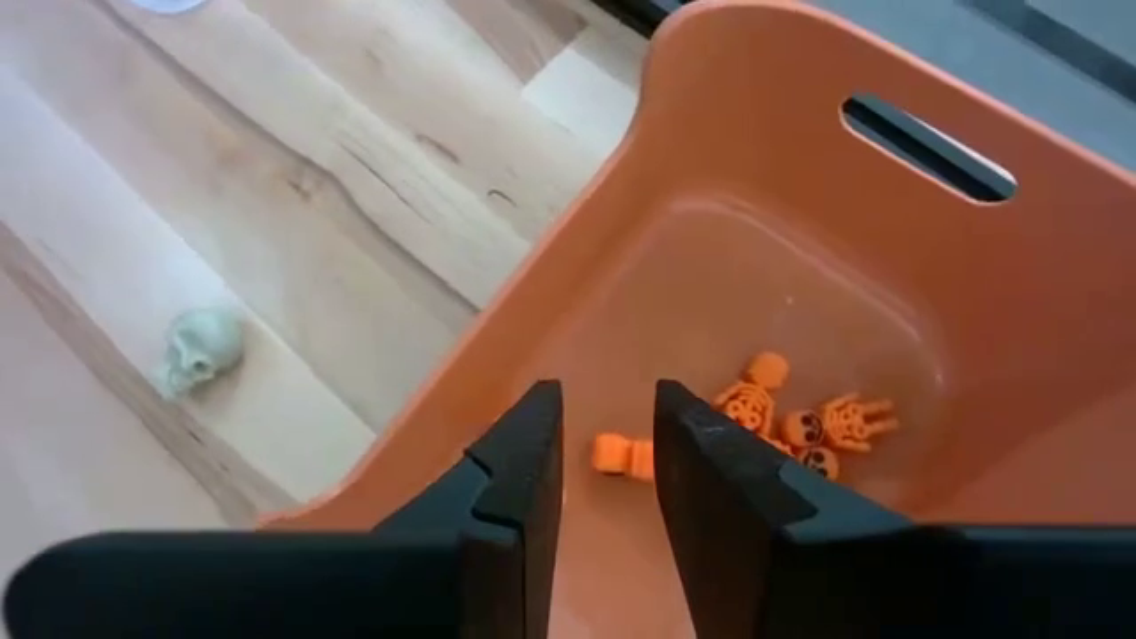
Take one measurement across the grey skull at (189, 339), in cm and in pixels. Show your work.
True size: about 2.4 cm
Edges: (177, 317), (212, 379)
Apparent size = sqrt((212 - 177)^2 + (379 - 317)^2) = 71 px
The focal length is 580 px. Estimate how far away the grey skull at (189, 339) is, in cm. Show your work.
Depth = focal length * true size / apparent size = 580 * 2.4 / 71 = 19.6 cm
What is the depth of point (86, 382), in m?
0.21
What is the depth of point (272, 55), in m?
0.24
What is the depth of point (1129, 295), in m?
0.13
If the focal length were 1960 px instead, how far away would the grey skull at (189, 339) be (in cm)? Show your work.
Depth = focal length * true size / apparent size = 1960 * 2.4 / 71 = 66.3 cm
